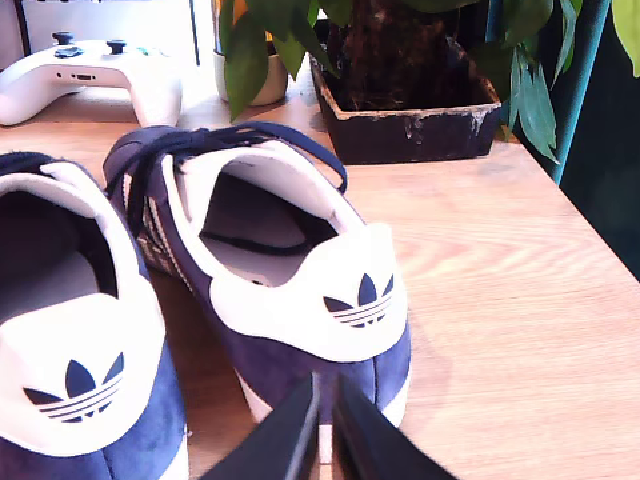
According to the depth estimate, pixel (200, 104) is 21 inches from the camera.
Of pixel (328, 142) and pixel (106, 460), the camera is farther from pixel (328, 142).
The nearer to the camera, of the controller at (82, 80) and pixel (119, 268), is pixel (119, 268).
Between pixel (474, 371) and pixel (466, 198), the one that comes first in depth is pixel (474, 371).
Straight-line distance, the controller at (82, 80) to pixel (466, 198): 13 inches.
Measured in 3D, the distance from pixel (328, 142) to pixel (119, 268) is 12 inches.
